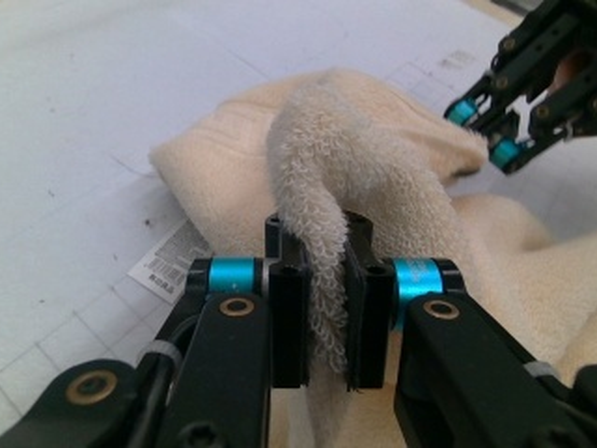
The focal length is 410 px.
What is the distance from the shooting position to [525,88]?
218 mm

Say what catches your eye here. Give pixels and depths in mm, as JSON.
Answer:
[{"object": "towel", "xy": [329, 280], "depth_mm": 90}, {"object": "printed label", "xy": [172, 254], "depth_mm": 215}]

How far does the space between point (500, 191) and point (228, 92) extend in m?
0.218

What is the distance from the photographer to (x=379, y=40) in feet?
1.335

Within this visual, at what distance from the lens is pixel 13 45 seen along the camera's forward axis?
0.283 metres

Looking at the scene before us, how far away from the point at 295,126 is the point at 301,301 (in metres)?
0.048

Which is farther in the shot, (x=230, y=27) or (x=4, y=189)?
(x=230, y=27)

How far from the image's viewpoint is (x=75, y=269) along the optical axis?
197 millimetres

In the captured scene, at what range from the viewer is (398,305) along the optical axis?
81 mm

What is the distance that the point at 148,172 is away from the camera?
0.798ft

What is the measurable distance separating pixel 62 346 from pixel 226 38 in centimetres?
28.1

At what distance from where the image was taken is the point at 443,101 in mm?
366

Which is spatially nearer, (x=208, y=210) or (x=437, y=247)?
(x=437, y=247)

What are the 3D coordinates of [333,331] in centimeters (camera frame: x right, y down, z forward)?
(0.7, 2.4, 8.9)

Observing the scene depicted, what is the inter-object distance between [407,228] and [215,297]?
2.36 inches

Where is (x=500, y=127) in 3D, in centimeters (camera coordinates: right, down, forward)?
(10.4, -5.0, 21.4)

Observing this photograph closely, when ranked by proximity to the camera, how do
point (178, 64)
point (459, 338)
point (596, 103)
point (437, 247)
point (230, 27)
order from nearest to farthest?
point (459, 338), point (437, 247), point (596, 103), point (178, 64), point (230, 27)

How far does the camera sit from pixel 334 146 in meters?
0.106
